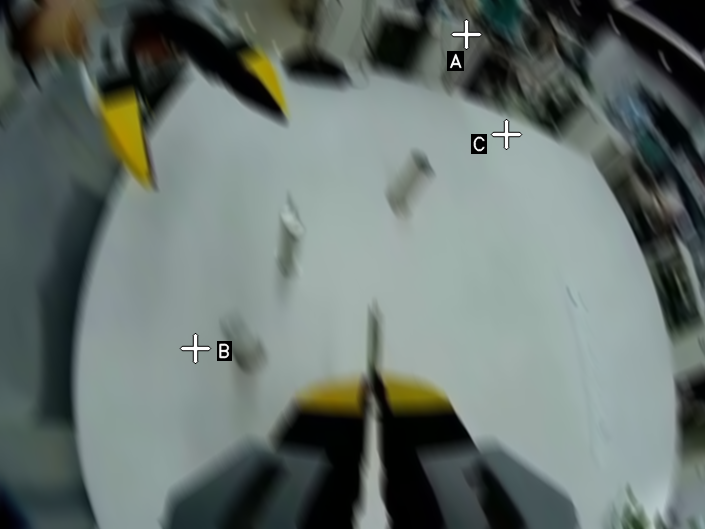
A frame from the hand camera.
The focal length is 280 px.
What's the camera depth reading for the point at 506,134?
0.490 metres
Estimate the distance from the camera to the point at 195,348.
0.187 metres
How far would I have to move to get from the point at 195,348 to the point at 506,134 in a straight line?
0.637 metres
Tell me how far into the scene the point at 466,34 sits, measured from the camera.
1.308 metres
